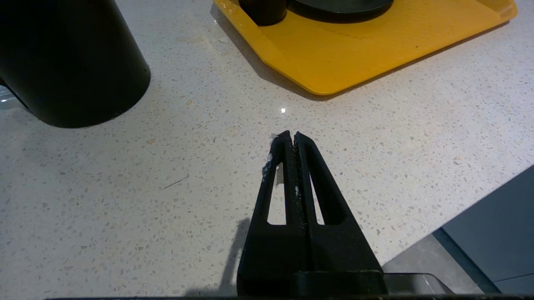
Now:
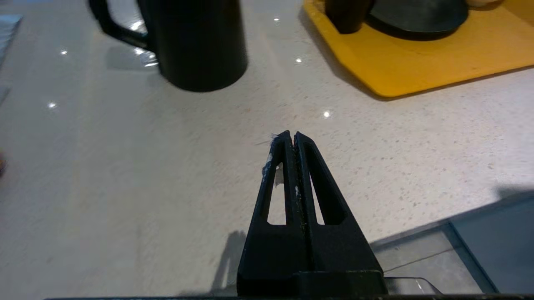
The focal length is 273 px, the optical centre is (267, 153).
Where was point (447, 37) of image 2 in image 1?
[383, 14]
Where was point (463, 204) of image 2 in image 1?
[435, 218]
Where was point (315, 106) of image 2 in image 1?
[239, 120]
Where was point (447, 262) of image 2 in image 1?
[422, 241]
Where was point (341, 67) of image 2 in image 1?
[267, 66]
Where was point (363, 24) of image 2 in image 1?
[286, 11]
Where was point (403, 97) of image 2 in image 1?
[344, 92]
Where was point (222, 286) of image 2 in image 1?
out of view
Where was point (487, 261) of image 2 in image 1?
[458, 233]
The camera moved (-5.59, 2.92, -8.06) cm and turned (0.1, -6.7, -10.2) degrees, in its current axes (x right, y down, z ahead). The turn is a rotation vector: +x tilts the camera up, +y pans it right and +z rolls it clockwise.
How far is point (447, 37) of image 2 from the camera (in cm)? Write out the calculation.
Match in image 1: (383, 14)
Lens distortion: small
Corrected for the turn = (383, 14) rotated by (-0.1, 6.7, 10.2) degrees = (448, 33)
Parallax in y = 33 − 37 = -4 px, too small to triangulate
Estimated depth ≈ 47.3 cm
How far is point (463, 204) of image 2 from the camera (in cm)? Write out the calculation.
Match in image 1: (435, 218)
Lens distortion: small
Corrected for the turn = (435, 218) rotated by (-0.1, 6.7, 10.2) degrees = (467, 258)
Parallax in y = 258 − 204 = 54 px
Pixels from centre = 258 − 153 = 105 px
Depth = (focal length × move down − pixels from centre × move ahead) / parallax = (273 × 2.92 − 105 × (-8.06)) / 54 = (797.16 − (-846.3)) / 54 = 1643.46 / 54 = 30.4 cm
